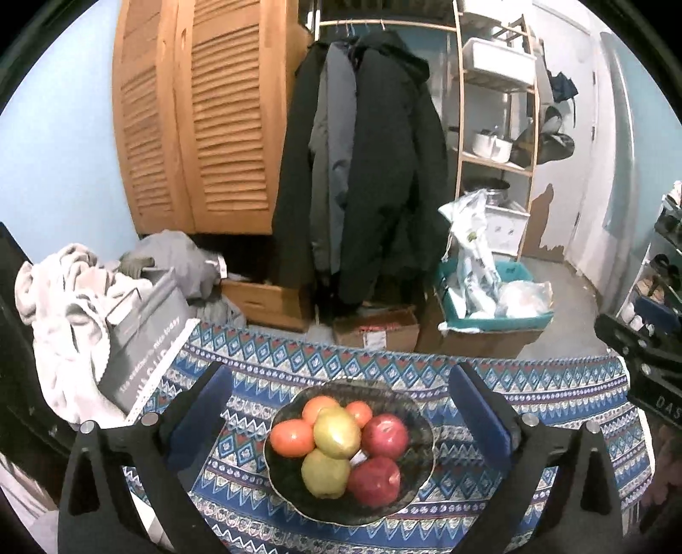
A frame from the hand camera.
<question>What's the additional depth of the spot at pixel x=198, y=183 compared with the spot at pixel x=196, y=344?</question>
<answer>21.4 centimeters</answer>
<question>How much distance separates the camera from the spot at pixel x=474, y=415?</question>
<answer>7.9 centimeters</answer>
<question>Report the depth value at the spot at pixel x=460, y=352.</question>
<answer>66.4 centimeters</answer>
<question>Is the distance from the camera to the spot at pixel x=349, y=483 greater than the distance to the spot at pixel x=168, y=335?</question>
<answer>nope</answer>
<question>Is the spot at pixel x=360, y=327 nearer than 40 centimeters to the camera or not?</question>
<answer>nope</answer>
<question>Using depth, how far is the spot at pixel x=196, y=344 from the spot at pixel x=349, y=483?</question>
<answer>42.1 centimeters</answer>
<question>Distance from the spot at pixel x=360, y=327 to the spot at pixel x=474, y=415?</question>
<answer>80.8 centimeters</answer>
<question>What's the as-the-crow-flies distance from the spot at pixel x=460, y=352 to the spot at pixel x=168, y=335?</question>
<answer>75.3 centimeters</answer>
